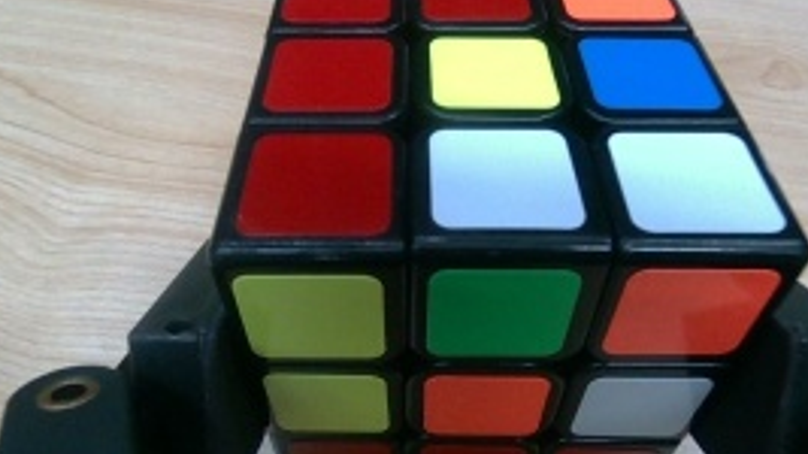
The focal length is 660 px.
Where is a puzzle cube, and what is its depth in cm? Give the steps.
Location: (488, 222)
Opposite edges: (216, 230), (800, 230)
Size in the image = 800 - 216 = 584 px
True size ≈ 5.2 cm
Distance from the camera = focal length × true size / size in the image = 660 × 5.2 / 584 = 5.9 cm
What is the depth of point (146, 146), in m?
0.17
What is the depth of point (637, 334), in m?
0.07
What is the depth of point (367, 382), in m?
0.07
